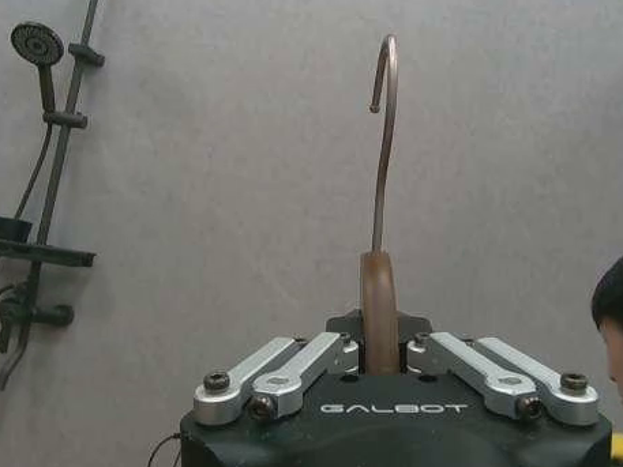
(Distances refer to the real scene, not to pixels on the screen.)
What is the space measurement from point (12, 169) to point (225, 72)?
2.153ft

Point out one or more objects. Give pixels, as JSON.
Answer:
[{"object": "metal hook", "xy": [386, 135]}]

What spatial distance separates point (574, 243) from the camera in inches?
60.20

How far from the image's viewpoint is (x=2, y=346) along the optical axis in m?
1.399

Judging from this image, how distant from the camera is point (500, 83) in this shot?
1554 mm

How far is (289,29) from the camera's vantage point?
5.140ft

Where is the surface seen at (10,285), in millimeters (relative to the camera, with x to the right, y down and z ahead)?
(-821, 140, 1525)

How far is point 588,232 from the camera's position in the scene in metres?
1.530

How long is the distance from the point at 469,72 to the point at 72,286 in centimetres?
129.9

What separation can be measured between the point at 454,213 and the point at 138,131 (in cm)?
94.4

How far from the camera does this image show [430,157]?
1.545 metres

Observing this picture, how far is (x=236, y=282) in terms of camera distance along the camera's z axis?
1.535m

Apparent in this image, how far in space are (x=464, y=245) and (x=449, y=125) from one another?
0.358m

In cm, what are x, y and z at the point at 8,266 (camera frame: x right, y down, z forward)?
(-82.9, 8.8, 153.0)

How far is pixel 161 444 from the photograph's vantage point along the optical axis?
138.2cm
